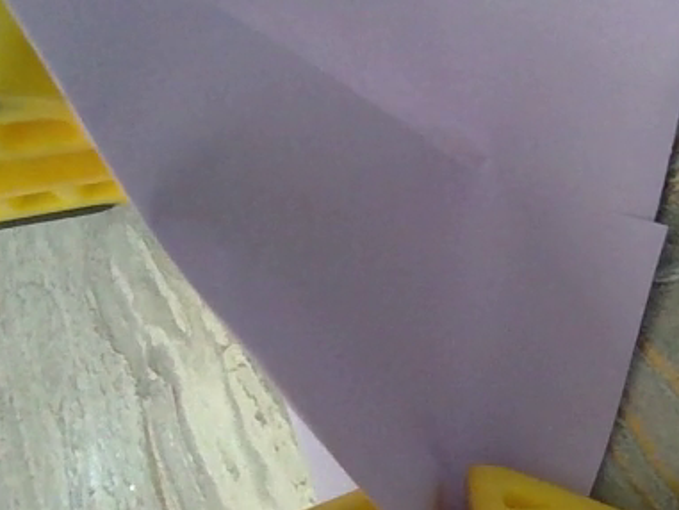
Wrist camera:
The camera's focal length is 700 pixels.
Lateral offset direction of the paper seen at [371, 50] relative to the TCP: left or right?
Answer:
left
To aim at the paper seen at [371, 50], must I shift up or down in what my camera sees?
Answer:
up
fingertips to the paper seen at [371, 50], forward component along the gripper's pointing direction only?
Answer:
around 0.037 m
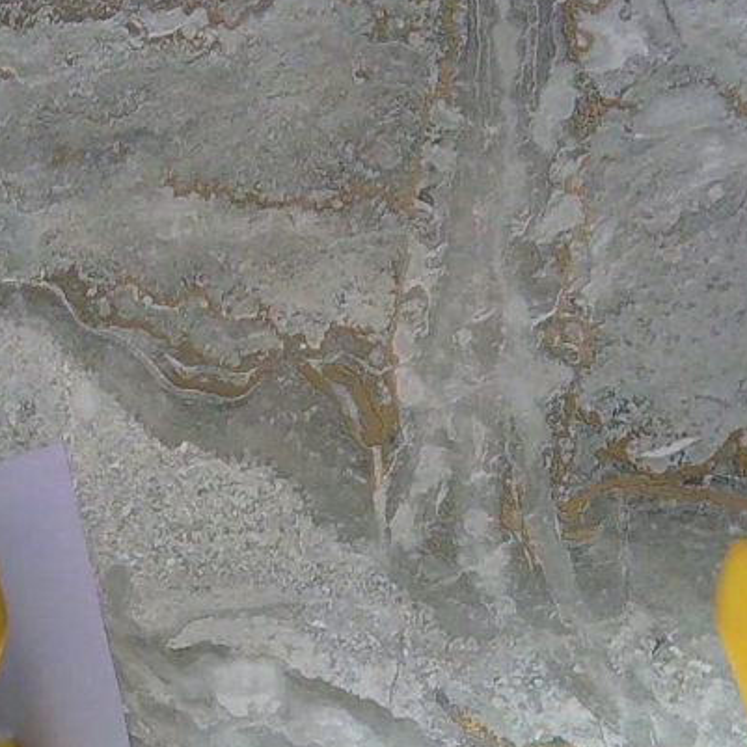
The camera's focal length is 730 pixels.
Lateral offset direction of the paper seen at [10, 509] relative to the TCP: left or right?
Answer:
left
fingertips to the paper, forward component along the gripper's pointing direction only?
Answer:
around 0.115 m
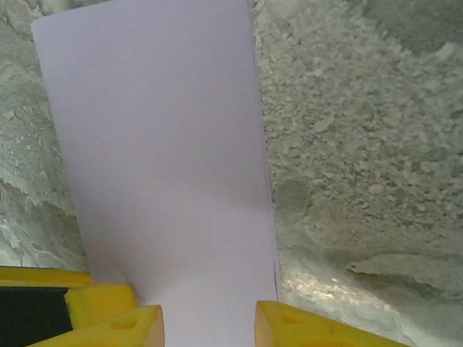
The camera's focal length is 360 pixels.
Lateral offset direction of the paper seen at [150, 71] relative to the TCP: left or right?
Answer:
left
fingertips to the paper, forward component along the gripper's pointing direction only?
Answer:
around 0.063 m
